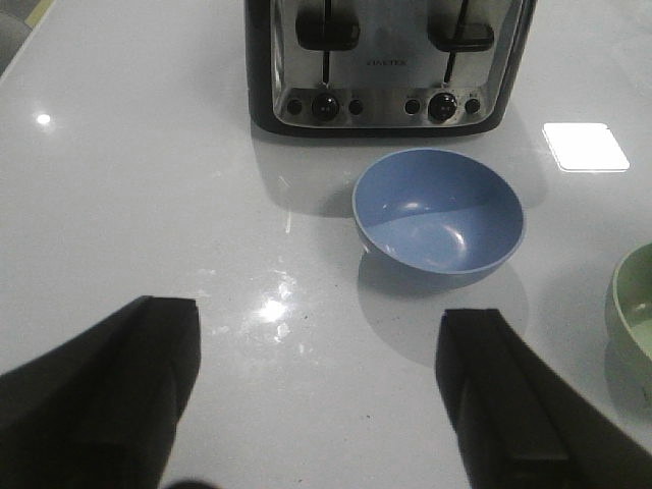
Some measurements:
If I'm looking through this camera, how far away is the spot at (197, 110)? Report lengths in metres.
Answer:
0.562 metres
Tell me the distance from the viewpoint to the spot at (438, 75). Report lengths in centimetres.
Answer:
47.6 centimetres
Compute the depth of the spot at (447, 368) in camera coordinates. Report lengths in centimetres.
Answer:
10.2 centimetres
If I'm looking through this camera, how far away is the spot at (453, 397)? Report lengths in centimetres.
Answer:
9.7 centimetres
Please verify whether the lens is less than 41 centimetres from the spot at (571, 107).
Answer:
nope
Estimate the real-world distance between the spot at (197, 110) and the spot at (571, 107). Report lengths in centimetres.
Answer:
42.9 centimetres
